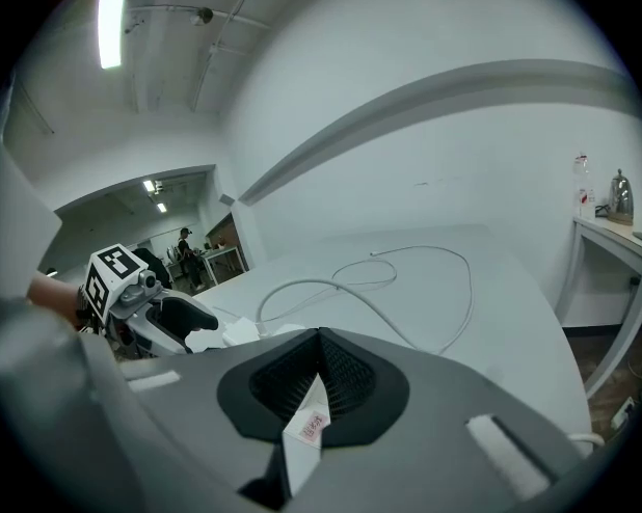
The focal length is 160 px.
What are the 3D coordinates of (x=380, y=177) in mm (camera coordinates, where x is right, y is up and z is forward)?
(378, 502, 886)

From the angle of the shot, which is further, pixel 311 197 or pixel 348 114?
pixel 311 197

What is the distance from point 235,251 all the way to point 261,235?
1.718 metres

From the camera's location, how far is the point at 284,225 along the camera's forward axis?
1809 mm

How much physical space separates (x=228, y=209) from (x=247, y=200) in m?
0.905

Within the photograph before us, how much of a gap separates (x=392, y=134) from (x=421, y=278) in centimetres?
89.8

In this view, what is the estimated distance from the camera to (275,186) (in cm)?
166.8

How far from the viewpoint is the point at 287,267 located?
0.676 meters

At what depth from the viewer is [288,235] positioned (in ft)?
5.937

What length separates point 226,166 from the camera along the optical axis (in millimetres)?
2041

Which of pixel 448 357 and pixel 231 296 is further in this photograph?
pixel 231 296

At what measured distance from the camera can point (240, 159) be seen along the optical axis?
5.703 feet

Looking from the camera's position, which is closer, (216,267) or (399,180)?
(399,180)

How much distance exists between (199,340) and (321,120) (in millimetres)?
1251

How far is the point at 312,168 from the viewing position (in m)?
1.231

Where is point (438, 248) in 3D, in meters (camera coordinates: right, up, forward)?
(0.379, 0.023, 0.432)

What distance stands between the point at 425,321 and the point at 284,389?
229mm

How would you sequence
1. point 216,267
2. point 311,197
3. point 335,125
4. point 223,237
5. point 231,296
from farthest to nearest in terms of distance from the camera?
point 216,267, point 223,237, point 311,197, point 335,125, point 231,296

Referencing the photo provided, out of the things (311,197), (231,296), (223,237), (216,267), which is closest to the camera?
(231,296)

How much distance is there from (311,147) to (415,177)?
840mm

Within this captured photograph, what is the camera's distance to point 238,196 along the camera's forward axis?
2136mm

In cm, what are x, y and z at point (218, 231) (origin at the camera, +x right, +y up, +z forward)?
(-323.7, 79.0, 440.6)

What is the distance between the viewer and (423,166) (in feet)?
2.287
